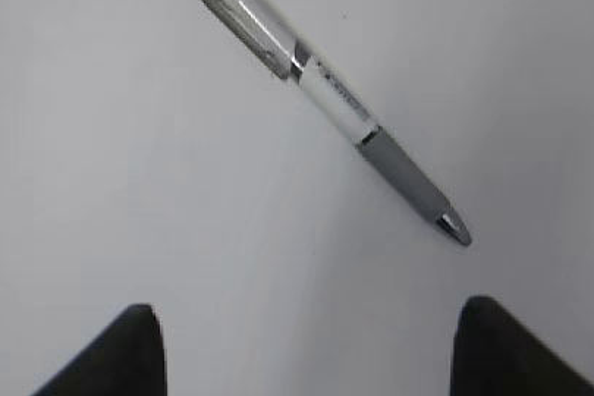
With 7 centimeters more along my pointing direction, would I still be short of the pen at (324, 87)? Yes.
